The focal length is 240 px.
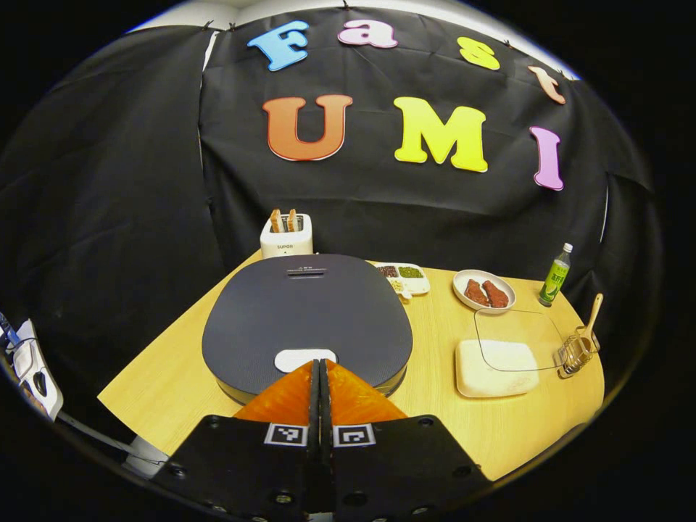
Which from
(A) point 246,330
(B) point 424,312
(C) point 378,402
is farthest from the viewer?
(B) point 424,312

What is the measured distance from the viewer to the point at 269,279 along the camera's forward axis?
260 mm

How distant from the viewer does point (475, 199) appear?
0.69m

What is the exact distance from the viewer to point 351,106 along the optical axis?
59.8 centimetres

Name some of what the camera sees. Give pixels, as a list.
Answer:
- pale button [306,359]

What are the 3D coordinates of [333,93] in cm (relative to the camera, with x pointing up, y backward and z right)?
(63.5, -57.4, -3.2)

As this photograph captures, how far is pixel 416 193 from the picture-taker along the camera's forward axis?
0.72m

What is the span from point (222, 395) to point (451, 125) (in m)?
0.99

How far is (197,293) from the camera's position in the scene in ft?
2.67

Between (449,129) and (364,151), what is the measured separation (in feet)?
1.02

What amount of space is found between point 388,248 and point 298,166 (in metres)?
0.45

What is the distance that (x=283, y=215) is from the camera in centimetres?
63.1

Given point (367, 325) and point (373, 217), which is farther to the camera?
point (373, 217)

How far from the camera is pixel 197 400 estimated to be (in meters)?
0.24

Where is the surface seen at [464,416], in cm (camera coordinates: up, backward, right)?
(-26.7, -24.3, 18.8)

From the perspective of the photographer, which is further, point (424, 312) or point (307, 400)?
point (424, 312)

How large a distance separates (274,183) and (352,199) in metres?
0.28

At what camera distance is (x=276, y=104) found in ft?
1.95
